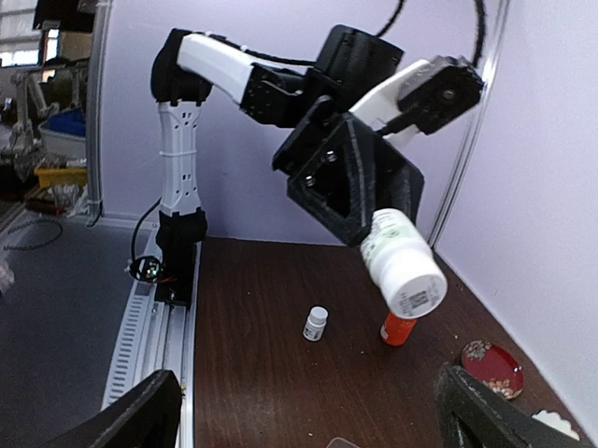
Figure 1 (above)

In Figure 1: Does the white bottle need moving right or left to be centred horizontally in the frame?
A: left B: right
A: left
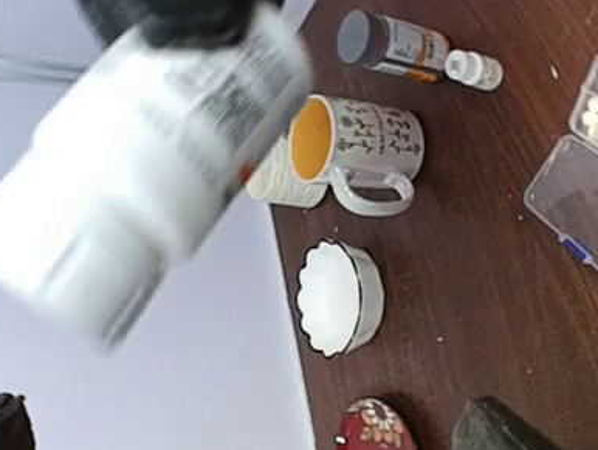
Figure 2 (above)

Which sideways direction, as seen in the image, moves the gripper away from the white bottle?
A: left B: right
B: right
